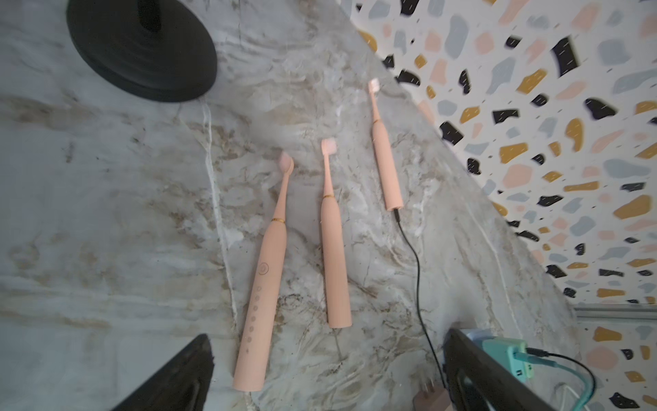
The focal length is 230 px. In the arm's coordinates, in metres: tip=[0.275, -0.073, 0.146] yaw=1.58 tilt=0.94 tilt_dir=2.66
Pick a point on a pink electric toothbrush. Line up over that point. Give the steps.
Pink electric toothbrush: at (258, 326)
Going straight down, the gripper lands at: (244, 321)
Error right in the image ≈ 0.010 m
Error up in the image ≈ -0.003 m
Image right, in the arm's axes = (cos(yaw), sin(yaw)) = (cos(1.58), sin(1.58)) = (-0.009, 1.000)
Image up, in the arm's axes = (-sin(yaw), cos(yaw)) = (-1.000, -0.009)
Move = error right × image right + error up × image up = 0.010 × (-0.009, 1.000) + (-0.003) × (-1.000, -0.009) = (0.003, 0.010) m
Target = tip + move = (0.275, -0.073) + (0.003, 0.010) = (0.278, -0.063) m
Distance to move = √(0.003² + 0.010²) = 0.010 m
Lined up to begin with (within 0.02 m)? 0.010 < 0.02, so yes
